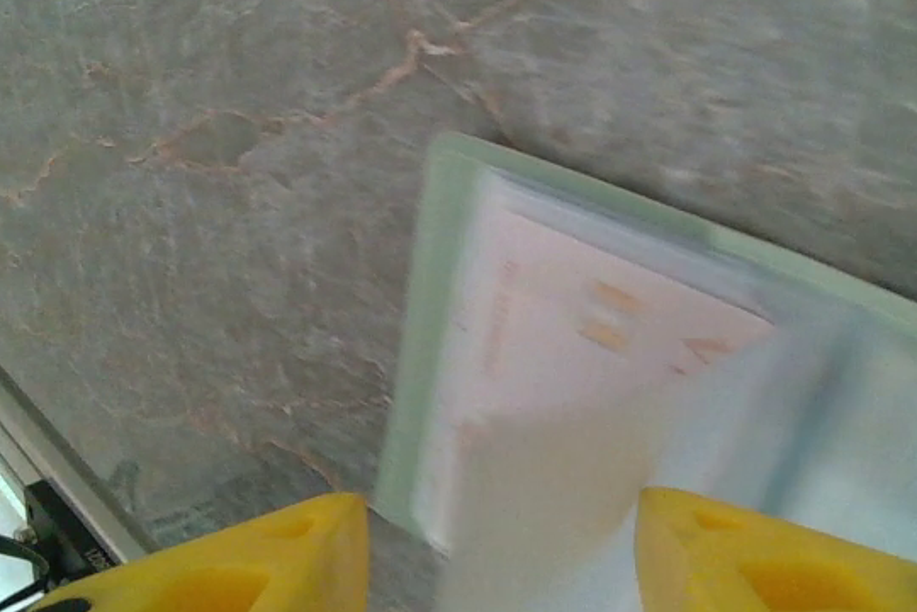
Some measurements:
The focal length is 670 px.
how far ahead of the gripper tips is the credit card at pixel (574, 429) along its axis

about 3.4 centimeters

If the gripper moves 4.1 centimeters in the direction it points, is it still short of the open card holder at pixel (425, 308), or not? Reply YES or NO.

YES

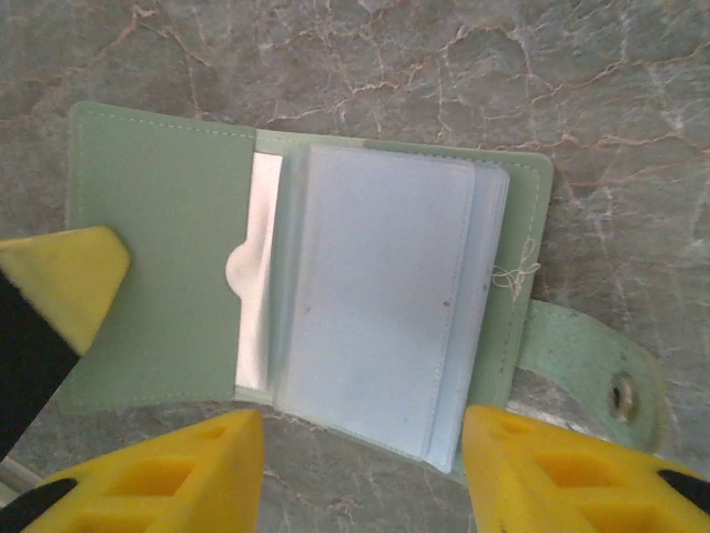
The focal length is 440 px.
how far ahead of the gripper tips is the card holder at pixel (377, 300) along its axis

about 5.3 centimeters

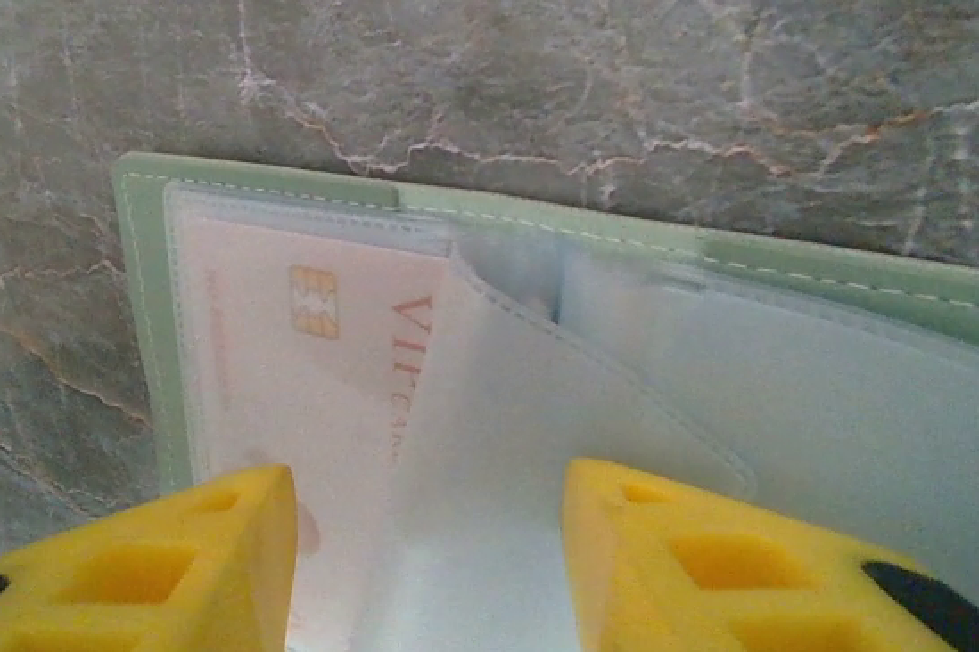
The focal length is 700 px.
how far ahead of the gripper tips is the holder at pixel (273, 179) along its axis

about 4.1 centimeters

